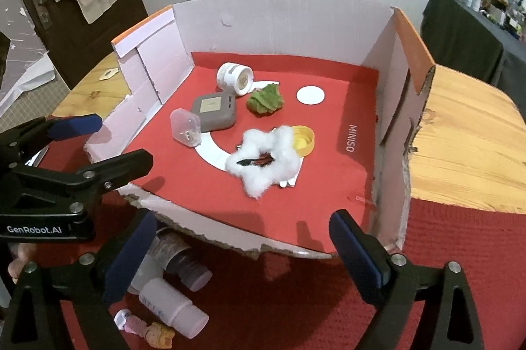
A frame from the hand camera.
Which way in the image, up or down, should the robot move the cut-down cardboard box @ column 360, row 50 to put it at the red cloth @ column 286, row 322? Down.
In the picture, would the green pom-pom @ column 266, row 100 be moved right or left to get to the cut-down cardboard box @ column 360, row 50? Right.
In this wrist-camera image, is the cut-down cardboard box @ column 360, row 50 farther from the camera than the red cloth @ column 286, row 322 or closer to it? Farther.
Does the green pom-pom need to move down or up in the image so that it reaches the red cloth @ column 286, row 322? Down.
